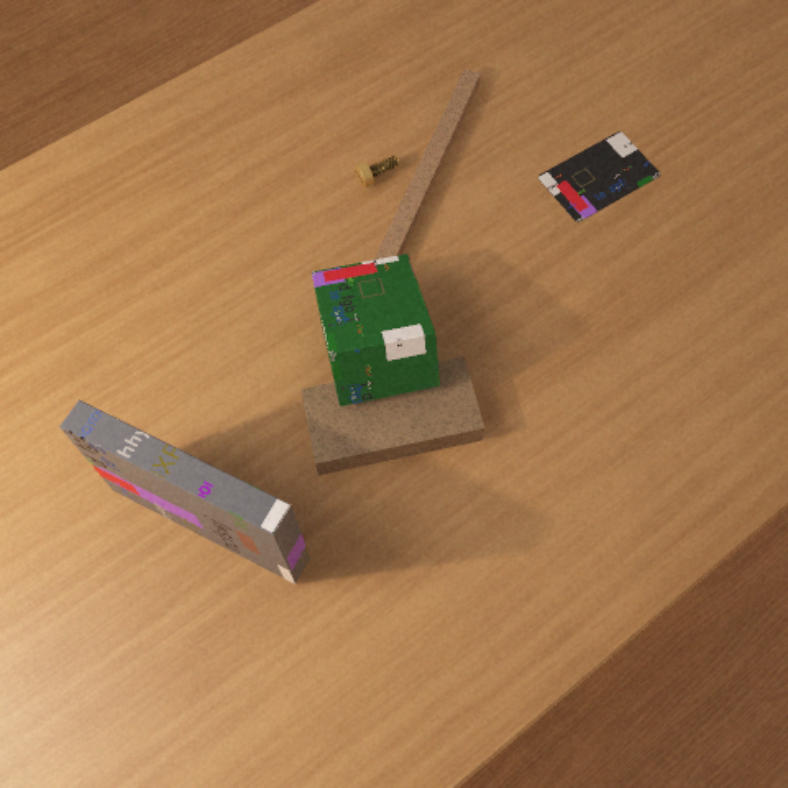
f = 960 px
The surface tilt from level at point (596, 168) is 0 degrees.
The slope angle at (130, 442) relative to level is 0 degrees.
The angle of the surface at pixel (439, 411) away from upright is 90 degrees.
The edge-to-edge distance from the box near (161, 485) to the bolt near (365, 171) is 28 cm.
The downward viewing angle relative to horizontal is 65 degrees.
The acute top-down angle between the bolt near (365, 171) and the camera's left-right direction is 28 degrees.
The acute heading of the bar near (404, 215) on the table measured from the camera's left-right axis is 69 degrees.
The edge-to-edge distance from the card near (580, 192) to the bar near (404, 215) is 8 cm.
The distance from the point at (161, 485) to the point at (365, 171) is 31 cm.
